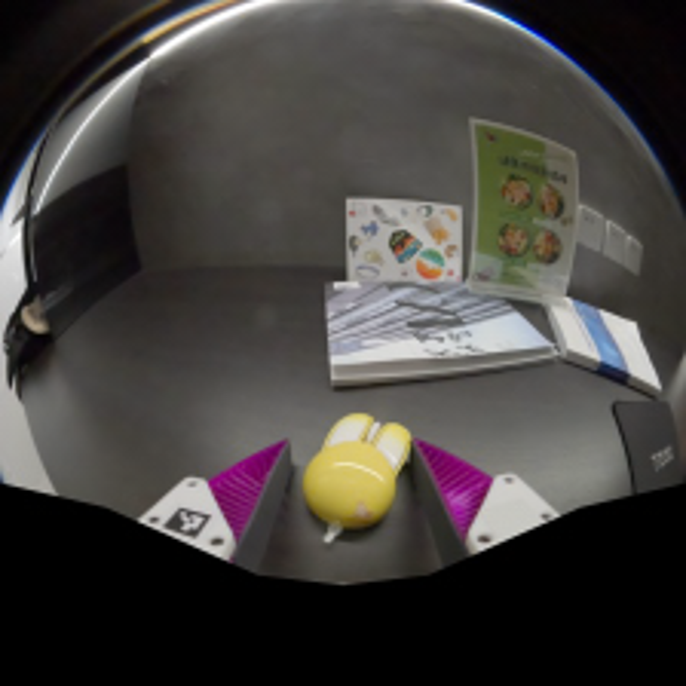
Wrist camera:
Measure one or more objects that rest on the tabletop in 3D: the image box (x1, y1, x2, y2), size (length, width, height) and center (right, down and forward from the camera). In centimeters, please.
1. yellow bunny toy: [303, 413, 410, 542]; [8.8, 5.4, 5.2]; [0.9, 8.8, 15.9] cm

